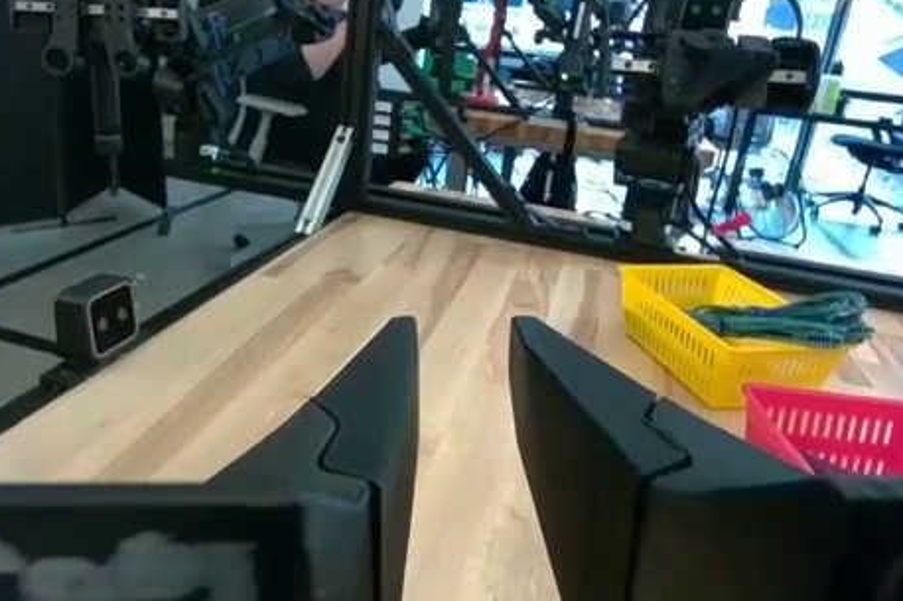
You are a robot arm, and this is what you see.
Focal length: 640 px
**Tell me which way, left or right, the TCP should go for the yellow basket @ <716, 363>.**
right

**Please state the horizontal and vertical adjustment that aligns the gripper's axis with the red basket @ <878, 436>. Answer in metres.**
right: 0.263 m, then down: 0.184 m

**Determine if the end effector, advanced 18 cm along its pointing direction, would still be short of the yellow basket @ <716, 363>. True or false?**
true

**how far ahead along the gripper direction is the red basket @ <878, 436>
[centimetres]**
about 21.7 cm

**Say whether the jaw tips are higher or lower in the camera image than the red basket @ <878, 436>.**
higher

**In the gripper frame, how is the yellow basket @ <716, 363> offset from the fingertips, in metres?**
right: 0.195 m, then down: 0.176 m, then forward: 0.286 m

